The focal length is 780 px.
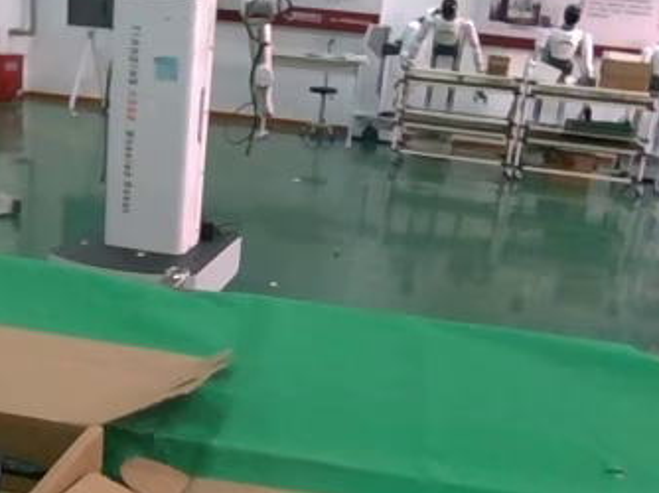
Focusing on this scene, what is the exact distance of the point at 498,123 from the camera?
611.4 centimetres

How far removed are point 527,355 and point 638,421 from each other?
127mm

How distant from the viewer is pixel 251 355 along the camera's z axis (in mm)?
659

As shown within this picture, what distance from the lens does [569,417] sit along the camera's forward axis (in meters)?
0.617

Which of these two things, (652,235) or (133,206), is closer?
(133,206)

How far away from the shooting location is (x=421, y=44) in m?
6.159

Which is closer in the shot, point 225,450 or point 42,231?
point 225,450

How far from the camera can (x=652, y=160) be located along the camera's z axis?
236.17 inches

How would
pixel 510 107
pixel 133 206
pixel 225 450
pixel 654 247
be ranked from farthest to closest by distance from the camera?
pixel 510 107 → pixel 654 247 → pixel 133 206 → pixel 225 450

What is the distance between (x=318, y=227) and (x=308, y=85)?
2.682 metres

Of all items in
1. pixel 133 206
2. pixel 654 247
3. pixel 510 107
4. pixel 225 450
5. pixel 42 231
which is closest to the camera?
pixel 225 450

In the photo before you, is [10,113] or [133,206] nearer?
[133,206]

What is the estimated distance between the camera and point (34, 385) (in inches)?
19.63

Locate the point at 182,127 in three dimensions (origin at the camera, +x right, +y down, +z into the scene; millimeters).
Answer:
(-496, -400, 2599)

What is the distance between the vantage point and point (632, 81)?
19.625 feet

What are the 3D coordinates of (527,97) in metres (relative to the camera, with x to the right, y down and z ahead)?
(1.492, -1.123, 5.997)

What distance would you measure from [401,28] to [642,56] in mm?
1891

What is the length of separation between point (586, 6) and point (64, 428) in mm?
6592

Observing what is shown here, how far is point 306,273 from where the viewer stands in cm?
349.9

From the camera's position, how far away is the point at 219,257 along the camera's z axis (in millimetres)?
2806

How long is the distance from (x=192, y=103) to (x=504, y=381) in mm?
2093

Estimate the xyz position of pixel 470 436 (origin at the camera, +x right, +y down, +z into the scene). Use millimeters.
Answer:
(102, 139, 565)

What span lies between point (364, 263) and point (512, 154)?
108.43 inches
